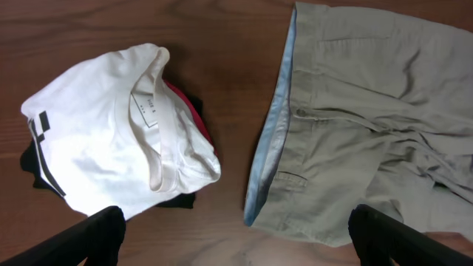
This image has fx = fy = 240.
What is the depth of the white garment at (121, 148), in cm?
30.3
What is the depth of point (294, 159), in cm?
41.5
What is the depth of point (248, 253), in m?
0.385
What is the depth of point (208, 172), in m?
0.340
